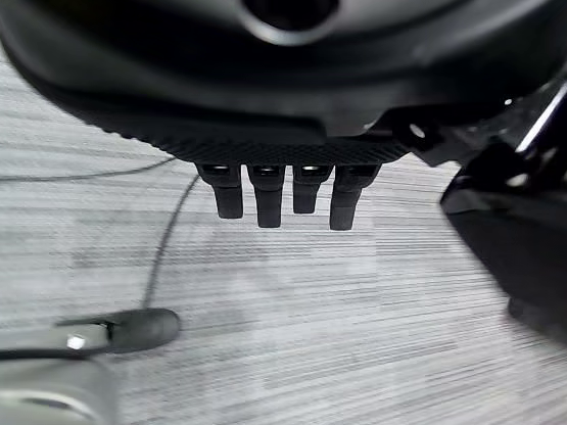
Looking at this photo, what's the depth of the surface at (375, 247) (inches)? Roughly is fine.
30 in
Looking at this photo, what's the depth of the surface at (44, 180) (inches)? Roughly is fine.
20 in
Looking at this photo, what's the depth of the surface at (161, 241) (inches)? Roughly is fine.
22 in
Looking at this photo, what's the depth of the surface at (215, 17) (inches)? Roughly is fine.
2 in
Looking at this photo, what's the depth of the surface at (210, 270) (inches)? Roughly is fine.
23 in
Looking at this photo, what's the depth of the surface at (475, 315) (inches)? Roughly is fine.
36 in
